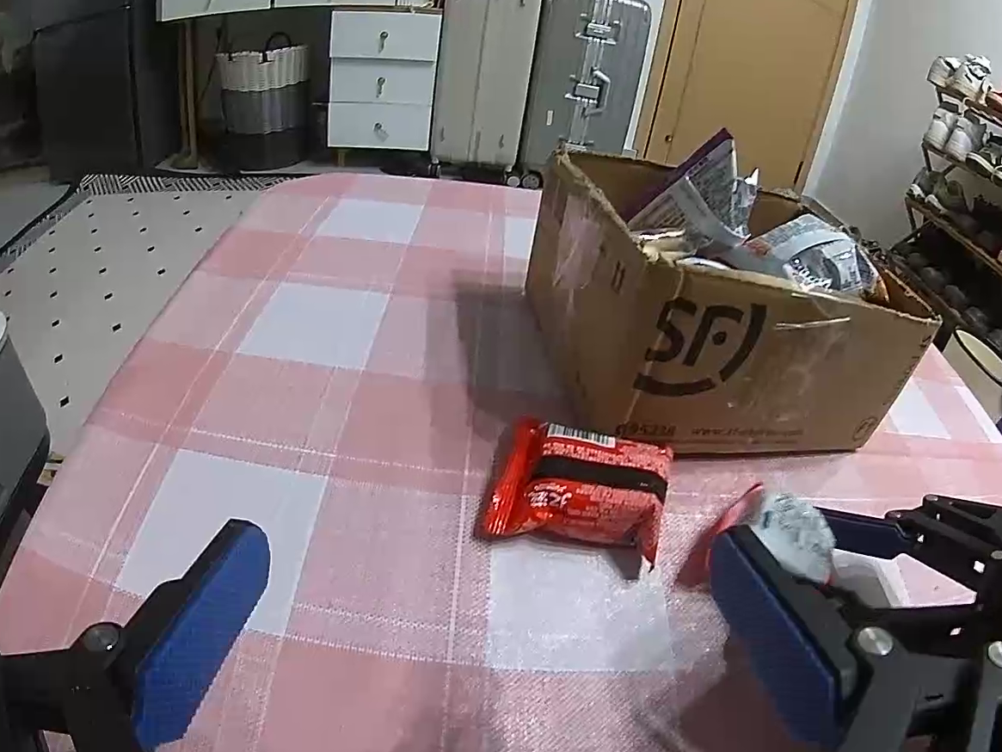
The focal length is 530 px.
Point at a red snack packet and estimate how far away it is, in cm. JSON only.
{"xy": [591, 487], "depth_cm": 24.4}
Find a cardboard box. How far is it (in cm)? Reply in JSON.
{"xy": [691, 359], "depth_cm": 25.3}
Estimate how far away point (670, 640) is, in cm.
21.1
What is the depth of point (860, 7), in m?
2.286
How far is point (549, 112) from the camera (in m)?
2.132
